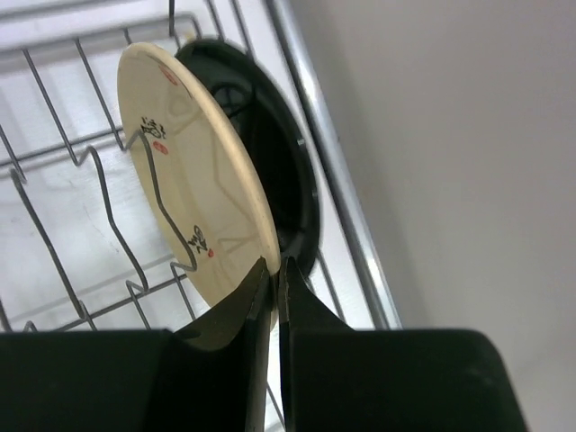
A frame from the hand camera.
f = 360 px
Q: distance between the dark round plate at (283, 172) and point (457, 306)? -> Best guess: 259 millimeters.
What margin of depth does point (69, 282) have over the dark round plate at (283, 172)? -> Around 89 millimeters, I think.
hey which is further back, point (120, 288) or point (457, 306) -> Point (457, 306) is farther.
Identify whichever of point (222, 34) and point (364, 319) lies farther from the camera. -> Point (364, 319) is further.
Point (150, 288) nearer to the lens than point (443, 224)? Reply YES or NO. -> YES
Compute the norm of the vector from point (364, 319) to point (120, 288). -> Around 214 millimeters.
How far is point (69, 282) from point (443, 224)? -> That's roughly 306 millimeters.
